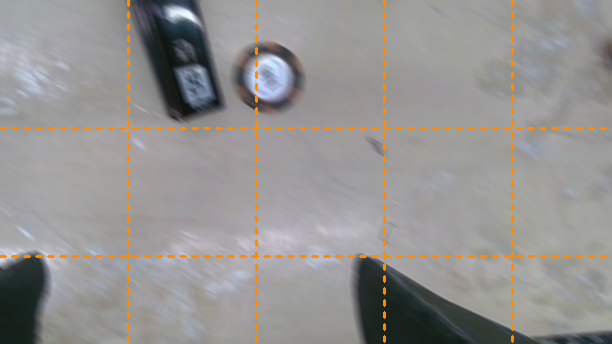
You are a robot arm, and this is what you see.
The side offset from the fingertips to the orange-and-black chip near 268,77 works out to 3.2 centimeters right.
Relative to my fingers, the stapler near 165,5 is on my left.
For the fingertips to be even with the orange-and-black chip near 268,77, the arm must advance 16.7 centimeters.
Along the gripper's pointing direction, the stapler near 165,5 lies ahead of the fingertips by 14.3 centimeters.
